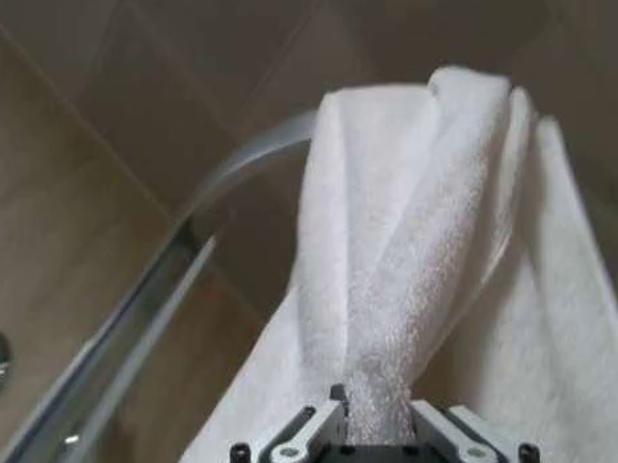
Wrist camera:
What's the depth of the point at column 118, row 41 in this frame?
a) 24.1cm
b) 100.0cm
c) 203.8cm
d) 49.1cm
b
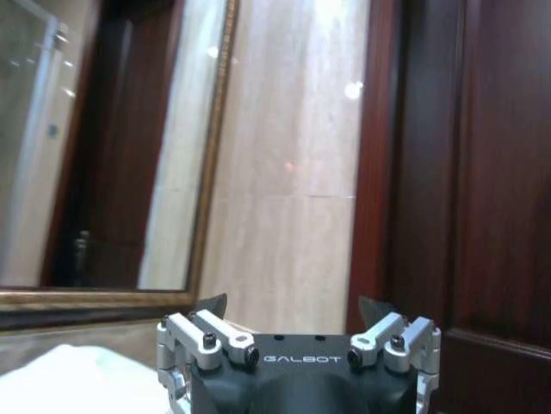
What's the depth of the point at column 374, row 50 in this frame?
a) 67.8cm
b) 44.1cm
a
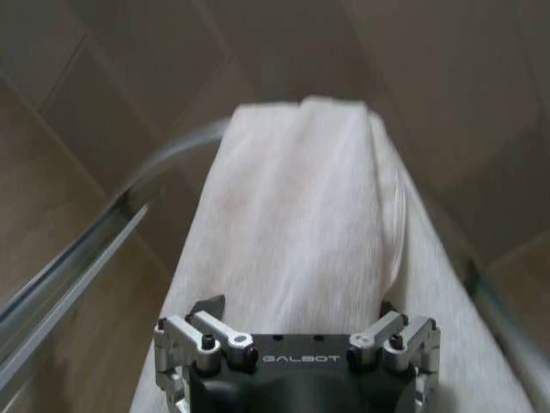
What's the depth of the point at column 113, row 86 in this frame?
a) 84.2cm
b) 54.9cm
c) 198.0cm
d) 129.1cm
a
